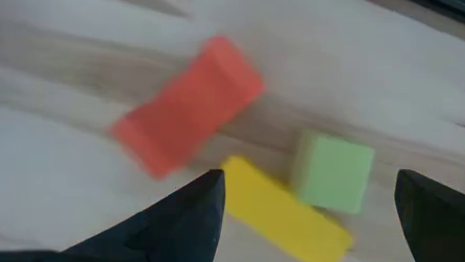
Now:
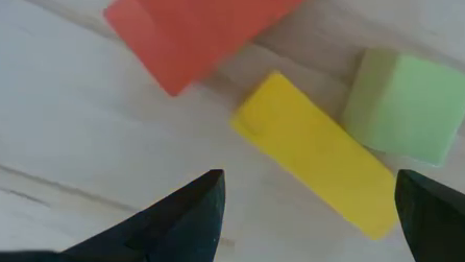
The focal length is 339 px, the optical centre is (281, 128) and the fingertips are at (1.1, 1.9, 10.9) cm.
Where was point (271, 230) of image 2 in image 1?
out of view
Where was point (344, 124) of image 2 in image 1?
[290, 187]
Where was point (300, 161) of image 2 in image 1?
[259, 219]
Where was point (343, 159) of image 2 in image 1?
[291, 215]
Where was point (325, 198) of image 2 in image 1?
[281, 246]
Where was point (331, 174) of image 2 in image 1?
[283, 227]
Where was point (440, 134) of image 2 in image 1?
[355, 190]
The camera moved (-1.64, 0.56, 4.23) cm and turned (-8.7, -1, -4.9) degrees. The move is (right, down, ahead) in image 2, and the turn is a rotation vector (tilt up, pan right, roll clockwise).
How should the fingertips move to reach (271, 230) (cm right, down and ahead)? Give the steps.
Match in image 1: out of view, so can't triangulate
Estimated depth ~ 13.9 cm
Right of the camera = (x - centre x) * depth / focal length = (271 - 281) * 13.9 / 339 = -0.4 cm
Down from the camera = (y - centre y) * depth / focal length = (230 - 128) * 13.9 / 339 = 4.2 cm
Offset = (right, down, depth) - fingertips = (-0.4, 4.2, 13.9) - (1.1, 1.9, 10.9) = (-1.5, 2.3, 3.0) cm
Would the fingertips close on that exact spot? no
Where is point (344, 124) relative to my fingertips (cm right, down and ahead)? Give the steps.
Match in image 1: (290, 187)
Lens distortion: small
With the camera's turn undone = (290, 187) rotated by (8.7, 1, 4.9) degrees = (293, 136)
Parallax in x = 293 - 344 = -51 px
Pixels from centre = 293 - 281 = 12 px
Depth = (focal length * move right - pixels from centre * move ahead) / parallax = (339 * (-1.64) - 12 * 4.23) / (-51) = (-555.96 - 50.76) / (-51) = -606.72 / (-51) = 11.9 cm
Right of the camera = (x - centre x) * depth / focal length = (344 - 281) * 11.9 / 339 = 2.2 cm
Down from the camera = (y - centre y) * depth / focal length = (124 - 128) * 11.9 / 339 = -0.1 cm
Offset = (right, down, depth) - fingertips = (2.2, -0.1, 11.9) - (1.1, 1.9, 10.9) = (1.1, -2.0, 1.0) cm
Would the fingertips close on that exact spot? no
